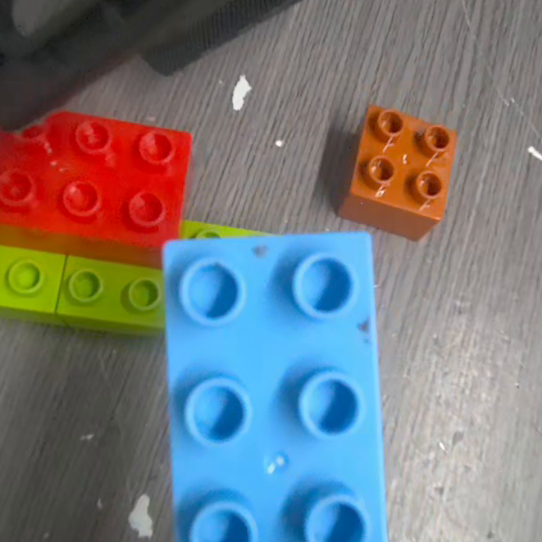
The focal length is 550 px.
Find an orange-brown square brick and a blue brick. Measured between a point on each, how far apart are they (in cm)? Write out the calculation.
Orange-brown square brick: pixel (397, 198), depth ≈ 17.9 cm
Blue brick: pixel (271, 334), depth ≈ 7.8 cm
Offset in the image plane ≈ 5.4 cm
Depth offset = 17.9 − 7.8 = 10.1 cm
Distance = √(offset in the image plane² + depth offset²) = √(5.4² + 10.1²) = 11.5 cm
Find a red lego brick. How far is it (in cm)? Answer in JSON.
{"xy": [75, 184], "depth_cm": 14.0}
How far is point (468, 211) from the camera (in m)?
0.202
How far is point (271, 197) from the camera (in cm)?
19.1
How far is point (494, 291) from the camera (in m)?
0.196
